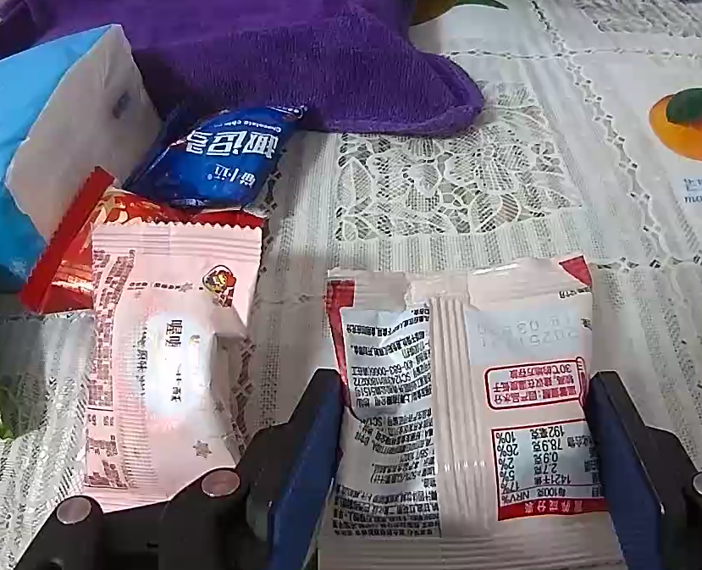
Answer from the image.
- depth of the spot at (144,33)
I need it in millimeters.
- approximately 287 mm
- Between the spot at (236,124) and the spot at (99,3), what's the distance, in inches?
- approximately 11.7 in
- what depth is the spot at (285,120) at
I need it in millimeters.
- approximately 176 mm
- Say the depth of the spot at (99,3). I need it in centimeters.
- approximately 34.5 cm
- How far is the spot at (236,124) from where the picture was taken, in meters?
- approximately 0.171 m
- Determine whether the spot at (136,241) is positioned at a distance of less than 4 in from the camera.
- nope
